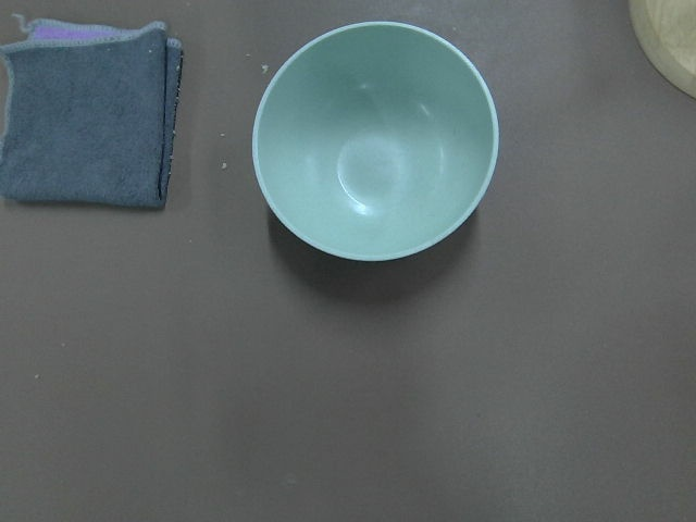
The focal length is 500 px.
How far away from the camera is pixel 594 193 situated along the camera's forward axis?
1.020 feet

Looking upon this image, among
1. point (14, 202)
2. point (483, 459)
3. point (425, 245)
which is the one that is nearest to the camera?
point (425, 245)

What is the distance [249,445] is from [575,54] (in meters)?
0.325

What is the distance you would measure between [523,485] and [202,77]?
337mm

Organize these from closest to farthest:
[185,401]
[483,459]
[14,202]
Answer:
[483,459] → [185,401] → [14,202]

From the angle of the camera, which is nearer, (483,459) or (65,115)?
(483,459)

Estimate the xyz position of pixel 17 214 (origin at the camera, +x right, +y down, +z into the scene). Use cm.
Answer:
(-23.6, -3.2, 35.8)

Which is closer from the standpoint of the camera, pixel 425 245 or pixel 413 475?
pixel 425 245

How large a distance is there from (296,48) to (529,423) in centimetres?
28.6

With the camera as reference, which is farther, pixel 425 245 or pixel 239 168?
pixel 239 168

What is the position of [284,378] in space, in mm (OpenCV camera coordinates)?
(-42, 77, 324)

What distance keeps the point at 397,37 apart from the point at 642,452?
28.0cm

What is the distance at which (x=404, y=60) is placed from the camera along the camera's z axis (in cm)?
29.4

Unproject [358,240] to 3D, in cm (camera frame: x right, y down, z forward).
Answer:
(0.5, -1.1, 29.2)

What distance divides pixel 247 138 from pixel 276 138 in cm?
5.6

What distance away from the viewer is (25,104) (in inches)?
14.03

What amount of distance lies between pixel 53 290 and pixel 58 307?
1.2 cm

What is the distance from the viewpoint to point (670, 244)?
0.994 feet

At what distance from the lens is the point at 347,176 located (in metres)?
0.322

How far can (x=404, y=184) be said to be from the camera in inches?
12.55

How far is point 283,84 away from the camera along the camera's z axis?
288 millimetres

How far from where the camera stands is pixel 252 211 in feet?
1.104

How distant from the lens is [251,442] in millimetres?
323
